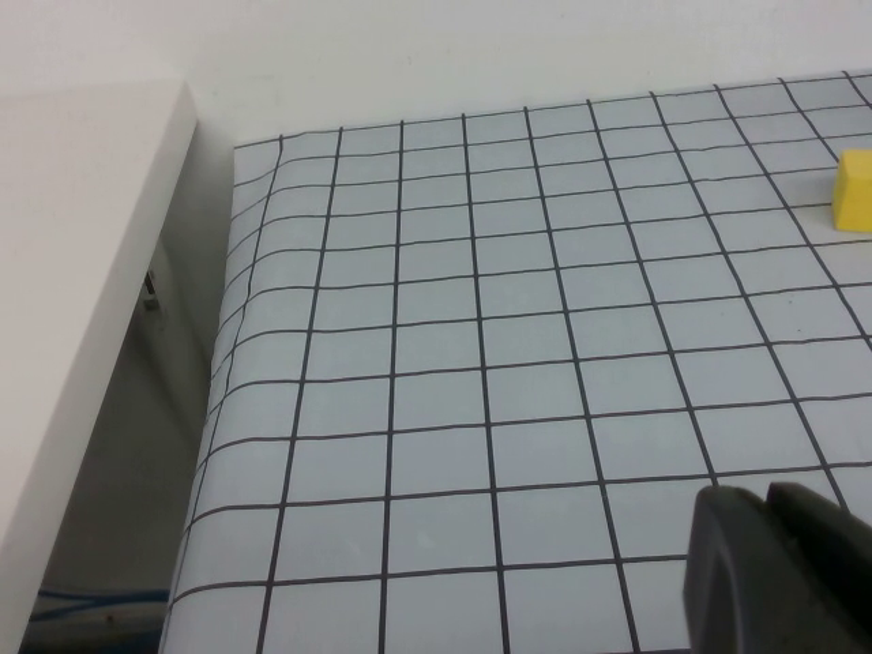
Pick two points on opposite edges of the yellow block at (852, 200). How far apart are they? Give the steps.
Actual span ~ 5.3 cm
Edge pixels: (852, 150), (852, 230)
Span in pixels = 230 - 150 = 80 px
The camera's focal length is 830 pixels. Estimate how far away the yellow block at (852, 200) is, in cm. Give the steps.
Depth = focal length * actual span / span in pixels = 830 * 5.3 / 80 = 55.0 cm
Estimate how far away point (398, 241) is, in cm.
60.4
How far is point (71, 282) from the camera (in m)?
0.538
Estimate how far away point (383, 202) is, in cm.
64.9
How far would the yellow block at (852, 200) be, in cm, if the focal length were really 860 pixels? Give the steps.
Depth = focal length * actual span / span in pixels = 860 * 5.3 / 80 = 57.0 cm
